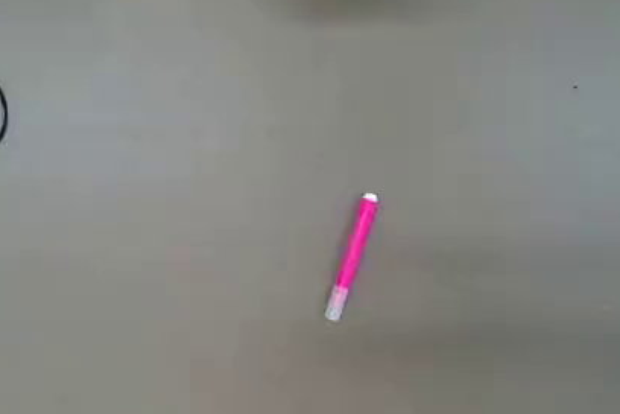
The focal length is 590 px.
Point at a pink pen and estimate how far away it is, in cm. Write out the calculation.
Pixel: (370, 203)
Edges: (332, 319), (372, 193)
Size in pixels = sqrt((372 - 332)^2 + (319 - 193)^2) = 132 px
Physical size ≈ 13.3 cm
Distance from the camera = focal length * physical size / size in pixels = 590 * 13.3 / 132 = 59.4 cm
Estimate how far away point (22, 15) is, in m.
0.573
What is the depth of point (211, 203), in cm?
59.7
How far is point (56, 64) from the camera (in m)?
0.580
